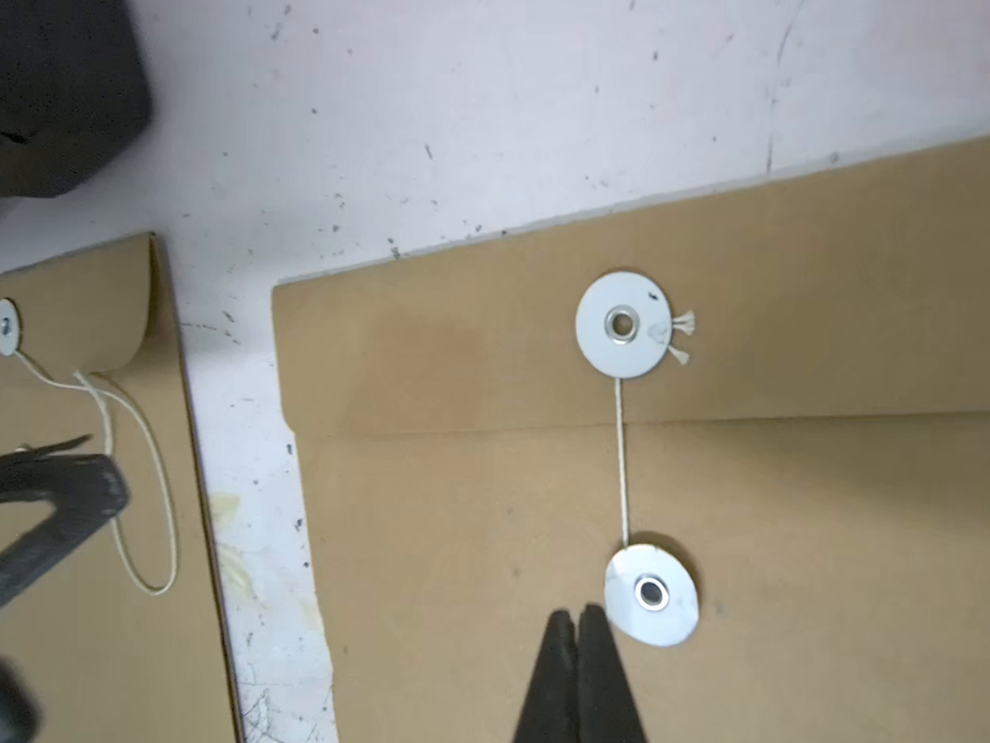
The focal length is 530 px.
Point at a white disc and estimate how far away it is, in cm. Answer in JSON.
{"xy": [648, 585], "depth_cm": 13.4}
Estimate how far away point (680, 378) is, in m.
0.127
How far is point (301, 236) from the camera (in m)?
0.174
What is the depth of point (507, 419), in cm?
14.7
